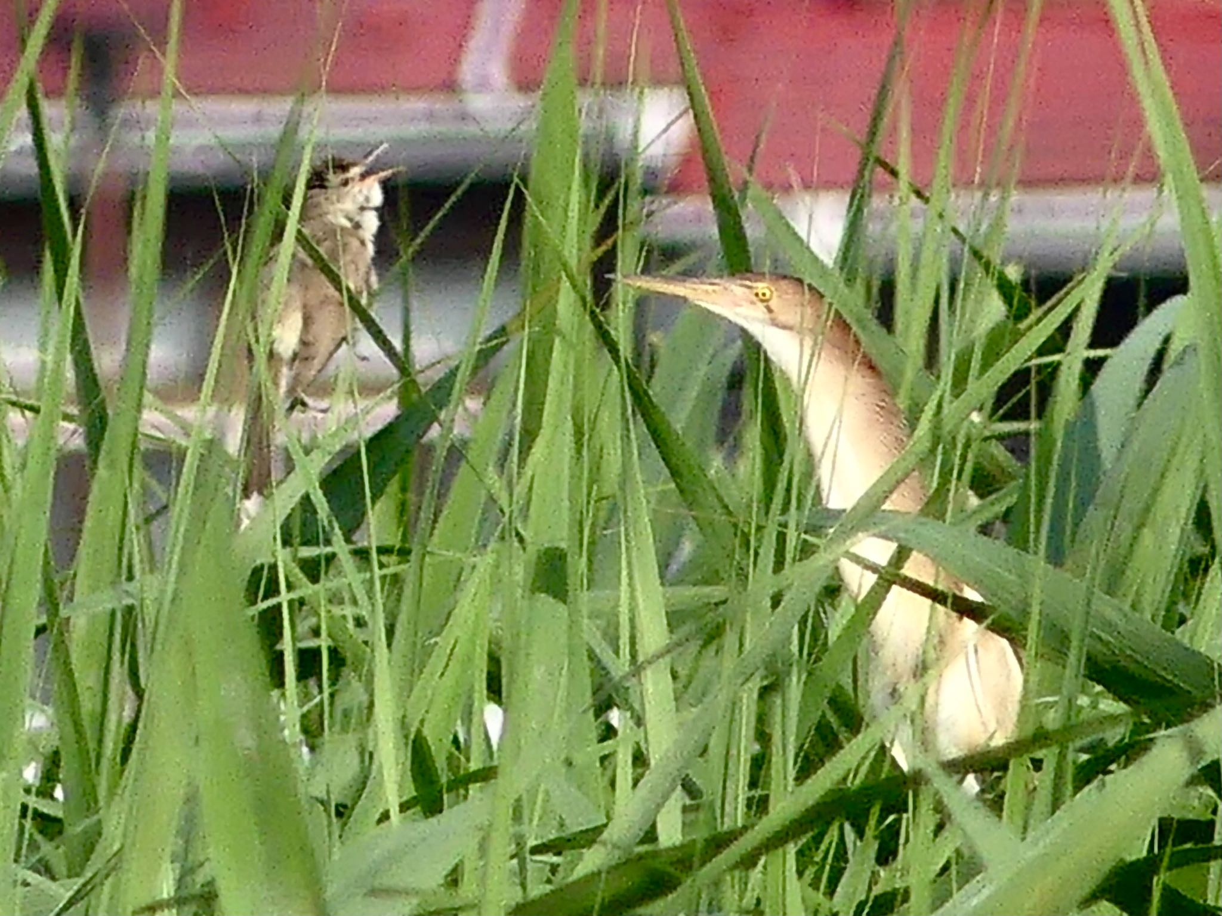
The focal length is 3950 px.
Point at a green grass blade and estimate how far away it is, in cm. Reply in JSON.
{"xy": [59, 267], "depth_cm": 184.7}
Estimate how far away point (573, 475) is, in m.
1.80
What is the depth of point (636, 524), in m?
1.72
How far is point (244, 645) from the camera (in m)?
1.49
